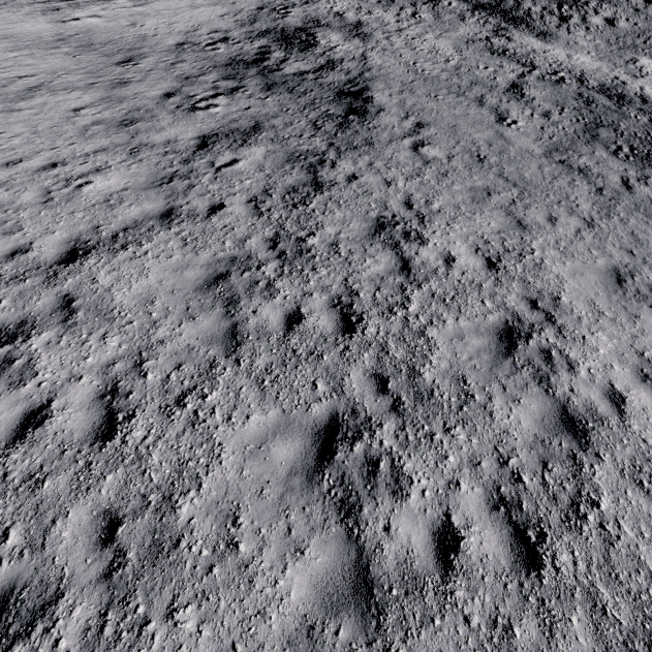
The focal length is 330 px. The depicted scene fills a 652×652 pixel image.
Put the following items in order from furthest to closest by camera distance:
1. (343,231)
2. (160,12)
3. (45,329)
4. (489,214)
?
(160,12) → (489,214) → (343,231) → (45,329)

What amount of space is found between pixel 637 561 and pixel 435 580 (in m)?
2.67

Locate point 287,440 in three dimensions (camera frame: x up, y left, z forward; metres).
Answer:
(-1.66, 0.55, 4.77)

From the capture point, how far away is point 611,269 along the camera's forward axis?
8.17 metres

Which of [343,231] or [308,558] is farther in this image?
[343,231]

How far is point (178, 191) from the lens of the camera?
28.3 feet

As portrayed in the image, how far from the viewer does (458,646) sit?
139 inches

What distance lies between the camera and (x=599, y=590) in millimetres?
3971

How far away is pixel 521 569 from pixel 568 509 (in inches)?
45.4

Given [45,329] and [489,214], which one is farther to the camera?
[489,214]

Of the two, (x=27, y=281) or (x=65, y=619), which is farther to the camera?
(x=27, y=281)

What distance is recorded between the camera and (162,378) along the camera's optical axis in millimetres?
5214

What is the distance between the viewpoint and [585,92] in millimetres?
15915

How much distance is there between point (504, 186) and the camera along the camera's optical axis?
10.5m

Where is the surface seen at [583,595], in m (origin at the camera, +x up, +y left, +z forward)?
(-3.20, -3.05, 3.92)

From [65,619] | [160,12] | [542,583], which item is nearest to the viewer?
[65,619]

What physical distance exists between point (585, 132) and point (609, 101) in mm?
4101

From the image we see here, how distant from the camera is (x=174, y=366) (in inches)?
211

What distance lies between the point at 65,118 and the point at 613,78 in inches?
999

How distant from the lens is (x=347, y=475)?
14.9 ft

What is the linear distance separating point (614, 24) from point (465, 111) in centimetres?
1984

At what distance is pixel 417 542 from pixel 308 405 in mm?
2287

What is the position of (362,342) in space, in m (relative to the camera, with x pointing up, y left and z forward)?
(-0.30, -0.66, 6.03)
